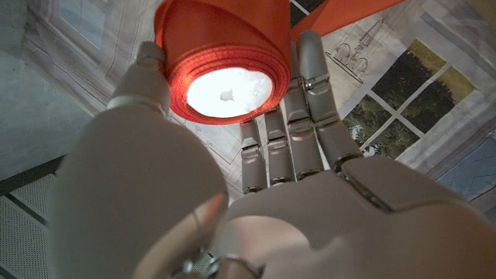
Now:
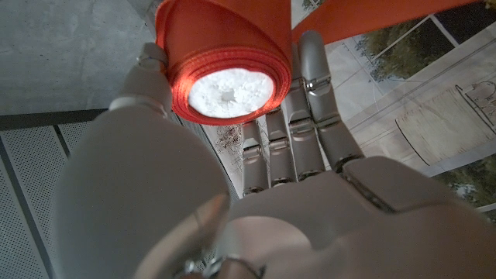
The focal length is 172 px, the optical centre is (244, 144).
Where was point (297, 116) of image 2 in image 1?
moved
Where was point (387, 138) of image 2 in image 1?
hidden
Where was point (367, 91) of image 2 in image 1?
hidden
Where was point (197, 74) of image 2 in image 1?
moved
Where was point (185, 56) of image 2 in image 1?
moved
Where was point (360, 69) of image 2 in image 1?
hidden
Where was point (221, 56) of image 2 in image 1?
moved
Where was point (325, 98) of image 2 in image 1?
moved
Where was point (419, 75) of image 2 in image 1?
hidden
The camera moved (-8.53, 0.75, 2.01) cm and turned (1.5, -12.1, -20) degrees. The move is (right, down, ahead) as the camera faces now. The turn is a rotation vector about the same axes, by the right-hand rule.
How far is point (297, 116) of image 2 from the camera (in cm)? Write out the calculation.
In image 1: it moved, so can't triangulate
Depth ≈ 10.8 cm
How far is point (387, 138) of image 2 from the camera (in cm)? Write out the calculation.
In image 1: hidden, so can't triangulate
Depth ≈ 40.1 cm
